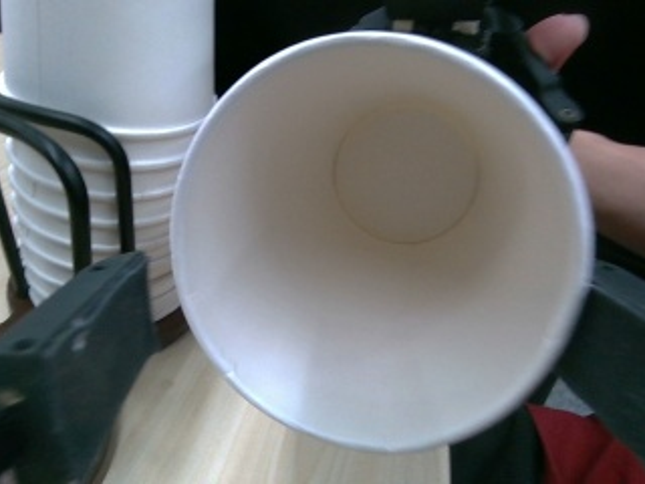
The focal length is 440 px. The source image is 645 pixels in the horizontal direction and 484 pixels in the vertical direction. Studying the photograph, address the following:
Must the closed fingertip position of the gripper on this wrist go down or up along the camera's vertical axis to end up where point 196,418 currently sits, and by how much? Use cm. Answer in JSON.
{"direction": "down", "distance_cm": 7.9}

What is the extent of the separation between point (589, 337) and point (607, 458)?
273mm

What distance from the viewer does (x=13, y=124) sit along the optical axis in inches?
5.25

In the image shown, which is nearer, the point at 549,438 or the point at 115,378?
the point at 115,378

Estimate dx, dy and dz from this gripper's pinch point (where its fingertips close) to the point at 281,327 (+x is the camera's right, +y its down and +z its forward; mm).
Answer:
(-15, 16, 6)

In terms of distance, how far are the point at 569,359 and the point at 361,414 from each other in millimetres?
46

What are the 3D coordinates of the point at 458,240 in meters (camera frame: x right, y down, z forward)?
(0.045, 0.000, 0.148)

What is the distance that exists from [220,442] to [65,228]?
0.120 metres

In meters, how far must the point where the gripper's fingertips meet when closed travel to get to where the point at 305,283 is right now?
0.024

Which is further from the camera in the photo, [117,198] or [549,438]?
[549,438]

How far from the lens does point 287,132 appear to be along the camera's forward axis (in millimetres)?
119

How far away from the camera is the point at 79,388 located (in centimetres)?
6.5

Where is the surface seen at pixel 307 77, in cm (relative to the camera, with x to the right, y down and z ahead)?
(-0.4, -3.7, 10.0)

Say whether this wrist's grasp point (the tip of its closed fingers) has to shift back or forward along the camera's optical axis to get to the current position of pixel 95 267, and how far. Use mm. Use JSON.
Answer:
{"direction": "back", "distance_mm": 31}

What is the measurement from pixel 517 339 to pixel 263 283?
6.5 cm

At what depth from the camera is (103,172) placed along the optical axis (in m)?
0.167

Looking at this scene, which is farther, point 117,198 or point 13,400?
point 117,198

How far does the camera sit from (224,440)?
0.206 meters

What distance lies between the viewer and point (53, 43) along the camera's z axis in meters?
0.143

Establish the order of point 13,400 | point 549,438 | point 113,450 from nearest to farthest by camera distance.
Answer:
point 13,400
point 113,450
point 549,438

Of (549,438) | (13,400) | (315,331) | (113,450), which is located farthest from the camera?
(549,438)

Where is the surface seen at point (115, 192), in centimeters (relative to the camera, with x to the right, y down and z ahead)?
(-8.2, -2.0, 16.9)

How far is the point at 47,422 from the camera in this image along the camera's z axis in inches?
2.35

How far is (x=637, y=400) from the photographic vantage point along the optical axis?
67 millimetres

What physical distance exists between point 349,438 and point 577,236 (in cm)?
6.1

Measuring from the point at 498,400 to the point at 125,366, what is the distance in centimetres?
7.4

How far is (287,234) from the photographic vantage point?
0.136 m
